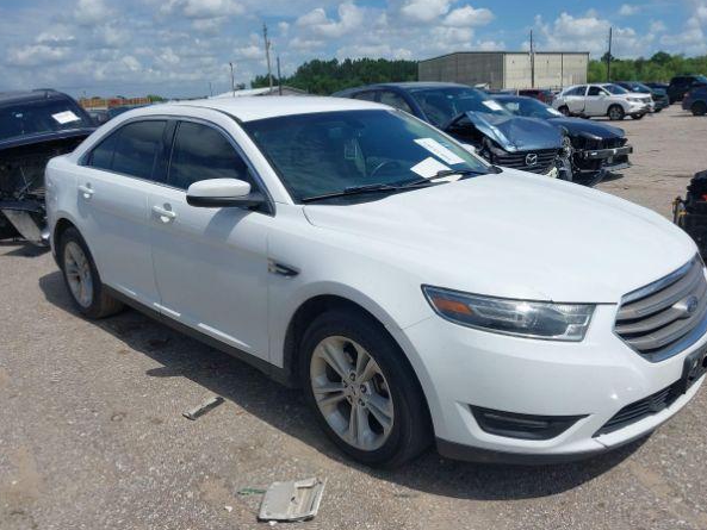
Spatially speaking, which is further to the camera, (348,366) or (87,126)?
(87,126)

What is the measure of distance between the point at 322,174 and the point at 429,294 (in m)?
1.18

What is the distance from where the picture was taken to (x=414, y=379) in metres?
2.78

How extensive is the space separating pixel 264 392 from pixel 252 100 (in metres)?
1.92

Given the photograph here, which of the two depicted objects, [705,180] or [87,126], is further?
[87,126]

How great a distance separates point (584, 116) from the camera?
31.0 metres

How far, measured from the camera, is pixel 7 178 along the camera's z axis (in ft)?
27.8

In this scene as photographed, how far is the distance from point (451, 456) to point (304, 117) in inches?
85.5

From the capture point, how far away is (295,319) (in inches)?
129

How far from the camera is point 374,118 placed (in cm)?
431

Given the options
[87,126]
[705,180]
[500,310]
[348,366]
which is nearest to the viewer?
[500,310]

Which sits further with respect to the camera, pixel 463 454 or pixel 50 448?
pixel 50 448

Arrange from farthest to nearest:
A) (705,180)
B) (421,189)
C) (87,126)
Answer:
(87,126), (705,180), (421,189)

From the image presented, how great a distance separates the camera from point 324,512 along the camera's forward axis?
2.87 m

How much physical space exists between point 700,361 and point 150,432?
2726mm

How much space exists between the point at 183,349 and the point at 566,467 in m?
2.73

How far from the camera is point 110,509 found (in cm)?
298

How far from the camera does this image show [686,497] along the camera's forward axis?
112 inches

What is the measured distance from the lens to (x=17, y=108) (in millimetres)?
9071

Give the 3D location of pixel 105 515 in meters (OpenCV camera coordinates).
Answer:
(-1.08, 1.09, 2.94)

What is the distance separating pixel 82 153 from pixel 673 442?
4.42 metres

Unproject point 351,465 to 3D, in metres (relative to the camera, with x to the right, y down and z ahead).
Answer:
(-0.01, 0.95, 3.20)

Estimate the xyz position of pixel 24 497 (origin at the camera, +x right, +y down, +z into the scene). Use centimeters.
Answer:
(-151, 107, 312)
